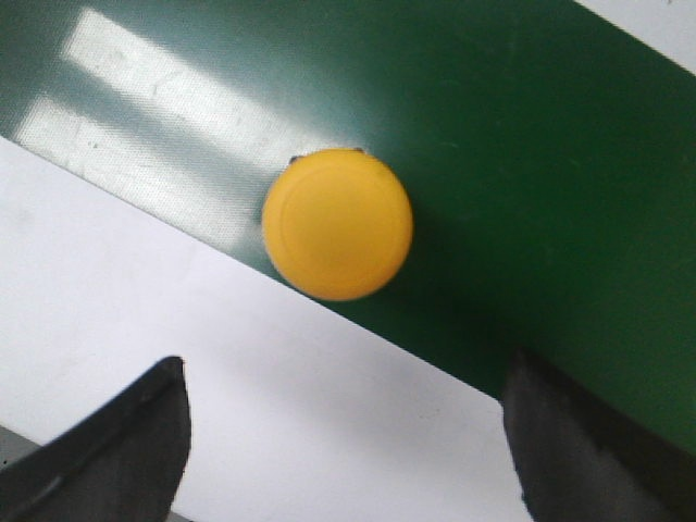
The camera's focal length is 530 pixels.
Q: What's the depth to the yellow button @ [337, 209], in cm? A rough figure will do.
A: 14 cm
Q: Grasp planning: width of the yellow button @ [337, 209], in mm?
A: 40 mm
